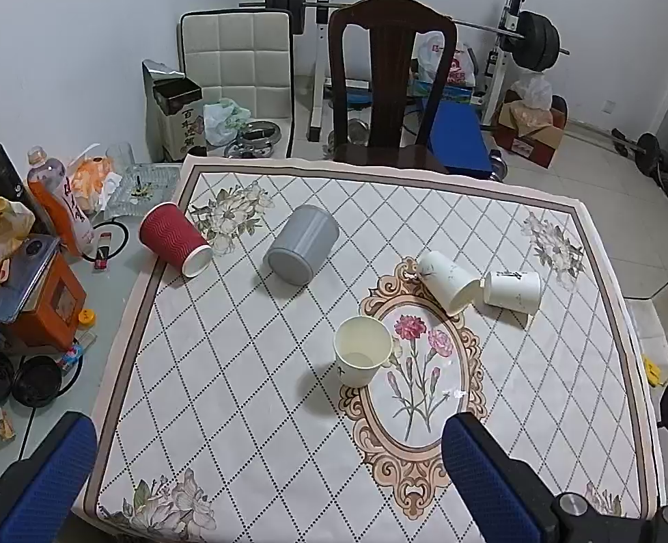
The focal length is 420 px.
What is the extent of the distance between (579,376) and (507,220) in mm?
342

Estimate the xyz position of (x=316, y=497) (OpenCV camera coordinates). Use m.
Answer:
(-0.013, 0.278, 0.467)

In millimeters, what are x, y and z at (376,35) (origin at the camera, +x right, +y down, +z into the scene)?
(161, -746, 1187)

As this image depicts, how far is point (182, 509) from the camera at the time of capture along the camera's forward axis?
17.16 inches

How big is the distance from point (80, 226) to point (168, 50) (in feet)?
2.981

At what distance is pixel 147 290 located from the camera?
2.069 feet

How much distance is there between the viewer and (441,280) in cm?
62.5

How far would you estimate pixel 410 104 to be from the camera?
2.025 meters

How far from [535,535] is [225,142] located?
1.419 m

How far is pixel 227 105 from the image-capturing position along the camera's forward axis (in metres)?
1.341

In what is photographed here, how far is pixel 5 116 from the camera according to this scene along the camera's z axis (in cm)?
53.3

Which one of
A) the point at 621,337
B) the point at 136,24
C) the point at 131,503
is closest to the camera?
the point at 131,503

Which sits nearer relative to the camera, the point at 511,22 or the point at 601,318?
the point at 601,318

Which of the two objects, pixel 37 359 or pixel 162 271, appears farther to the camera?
pixel 162 271

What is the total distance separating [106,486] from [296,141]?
74.32 inches

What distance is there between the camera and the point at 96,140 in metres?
0.874

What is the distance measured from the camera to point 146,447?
479 millimetres

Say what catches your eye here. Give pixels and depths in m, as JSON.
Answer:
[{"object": "tabletop", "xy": [237, 444], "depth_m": 0.499}]
